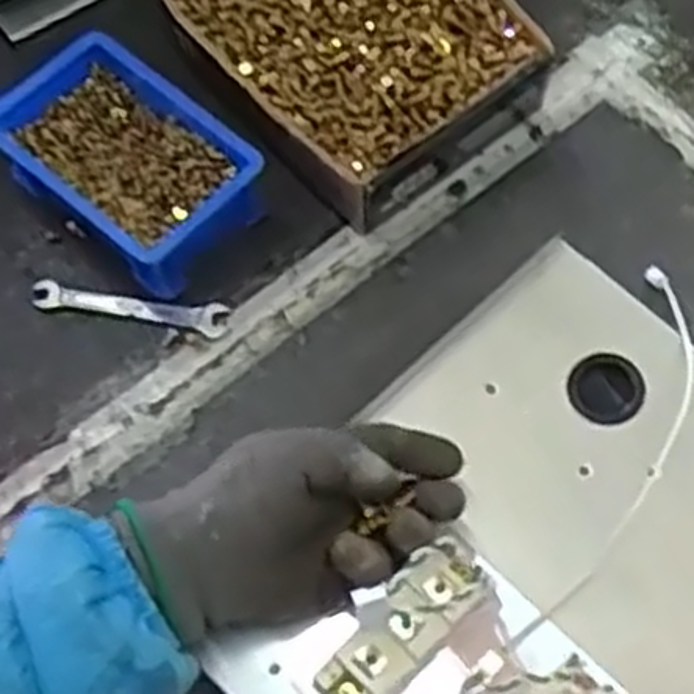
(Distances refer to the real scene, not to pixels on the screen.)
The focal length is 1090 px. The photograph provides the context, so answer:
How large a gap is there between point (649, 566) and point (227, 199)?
33.2 cm

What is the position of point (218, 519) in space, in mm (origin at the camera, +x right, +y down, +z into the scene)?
(-56, 78, 493)

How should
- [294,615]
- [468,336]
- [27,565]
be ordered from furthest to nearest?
1. [468,336]
2. [294,615]
3. [27,565]

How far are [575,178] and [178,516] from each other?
0.374 m

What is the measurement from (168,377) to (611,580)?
11.57 inches

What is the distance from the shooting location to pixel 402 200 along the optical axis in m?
0.707

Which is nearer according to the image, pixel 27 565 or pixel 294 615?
pixel 27 565

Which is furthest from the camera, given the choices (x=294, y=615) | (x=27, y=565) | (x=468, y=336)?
(x=468, y=336)

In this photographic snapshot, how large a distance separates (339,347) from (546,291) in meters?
0.131

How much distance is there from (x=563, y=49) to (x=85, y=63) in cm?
32.0

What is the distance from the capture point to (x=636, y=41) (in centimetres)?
76.9

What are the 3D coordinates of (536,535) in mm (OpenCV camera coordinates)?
(99, 98, 555)

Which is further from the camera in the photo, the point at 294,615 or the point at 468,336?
the point at 468,336

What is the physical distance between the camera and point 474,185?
72.6cm

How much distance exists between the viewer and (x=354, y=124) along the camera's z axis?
0.717 m

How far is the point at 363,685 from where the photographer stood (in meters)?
0.498

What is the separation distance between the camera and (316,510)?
1.663 ft

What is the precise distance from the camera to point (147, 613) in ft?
1.567

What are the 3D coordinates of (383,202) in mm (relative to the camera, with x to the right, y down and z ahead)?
(25, -90, 701)

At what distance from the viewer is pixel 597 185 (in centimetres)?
71.9

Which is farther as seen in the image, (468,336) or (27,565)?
(468,336)

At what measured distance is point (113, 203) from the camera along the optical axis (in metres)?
0.706

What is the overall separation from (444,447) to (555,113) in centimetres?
31.0
